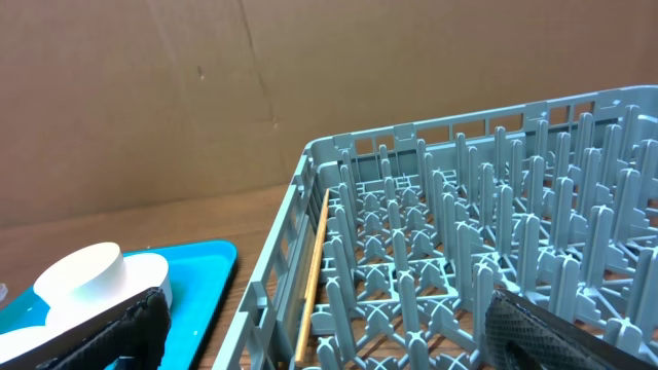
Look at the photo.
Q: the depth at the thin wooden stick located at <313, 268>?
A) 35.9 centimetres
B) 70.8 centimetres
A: A)
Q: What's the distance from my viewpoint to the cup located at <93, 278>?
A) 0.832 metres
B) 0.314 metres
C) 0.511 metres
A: B)
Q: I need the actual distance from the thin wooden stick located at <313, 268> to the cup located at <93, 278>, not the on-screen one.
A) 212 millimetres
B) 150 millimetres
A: A)
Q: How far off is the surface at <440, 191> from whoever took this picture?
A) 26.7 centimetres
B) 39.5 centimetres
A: B)
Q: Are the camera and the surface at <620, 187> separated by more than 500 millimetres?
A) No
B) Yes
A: A)
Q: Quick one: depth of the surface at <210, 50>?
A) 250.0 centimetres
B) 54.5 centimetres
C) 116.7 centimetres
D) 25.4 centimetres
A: B)
